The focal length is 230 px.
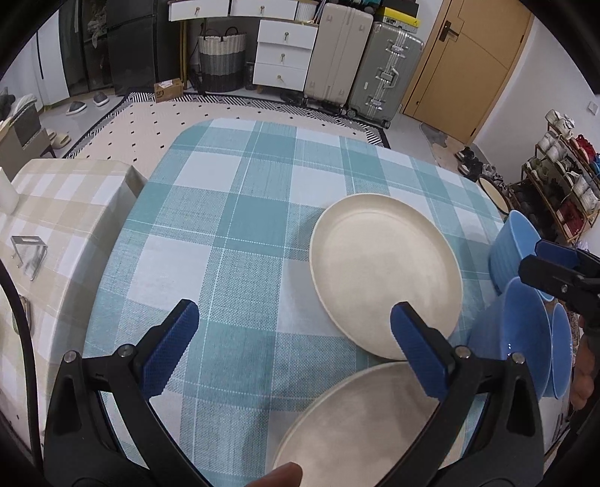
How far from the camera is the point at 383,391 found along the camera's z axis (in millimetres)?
190

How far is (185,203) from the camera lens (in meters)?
0.298

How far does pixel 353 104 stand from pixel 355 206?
171.0cm

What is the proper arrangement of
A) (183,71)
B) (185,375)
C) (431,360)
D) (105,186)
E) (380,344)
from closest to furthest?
(431,360)
(185,375)
(380,344)
(105,186)
(183,71)

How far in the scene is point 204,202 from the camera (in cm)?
30.5

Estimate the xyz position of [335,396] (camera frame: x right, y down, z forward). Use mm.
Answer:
(38, 149, 171)

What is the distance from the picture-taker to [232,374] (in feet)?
0.636

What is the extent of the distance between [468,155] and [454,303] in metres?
2.362

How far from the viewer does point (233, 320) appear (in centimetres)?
22.6

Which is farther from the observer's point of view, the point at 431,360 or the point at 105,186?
the point at 105,186

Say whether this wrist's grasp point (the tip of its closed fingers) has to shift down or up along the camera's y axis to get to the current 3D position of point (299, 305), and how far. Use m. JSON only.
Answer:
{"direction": "down", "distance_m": 0.044}

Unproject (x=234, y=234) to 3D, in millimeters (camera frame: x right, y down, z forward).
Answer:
(-75, 0, 286)

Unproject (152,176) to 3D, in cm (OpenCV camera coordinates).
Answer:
(-23.0, -9.5, 31.5)

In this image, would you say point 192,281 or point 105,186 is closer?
point 192,281

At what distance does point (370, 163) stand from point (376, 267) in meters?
0.238

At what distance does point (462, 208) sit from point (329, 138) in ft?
1.140

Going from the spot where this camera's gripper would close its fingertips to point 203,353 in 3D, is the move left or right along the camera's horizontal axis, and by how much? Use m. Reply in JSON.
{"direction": "left", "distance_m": 0.092}

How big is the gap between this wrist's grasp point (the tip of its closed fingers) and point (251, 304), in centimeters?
12.6

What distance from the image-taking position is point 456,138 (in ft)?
7.008

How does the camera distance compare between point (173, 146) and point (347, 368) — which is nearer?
point (347, 368)

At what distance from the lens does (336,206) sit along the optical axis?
0.302m

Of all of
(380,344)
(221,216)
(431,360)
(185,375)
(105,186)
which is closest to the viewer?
(431,360)

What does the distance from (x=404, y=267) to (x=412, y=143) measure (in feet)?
6.322

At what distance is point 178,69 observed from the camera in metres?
1.558

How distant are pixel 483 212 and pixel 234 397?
2.112 ft

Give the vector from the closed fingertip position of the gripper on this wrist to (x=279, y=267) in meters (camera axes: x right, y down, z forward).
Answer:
(-0.017, 0.004, 0.141)

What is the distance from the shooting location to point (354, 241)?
0.995 feet
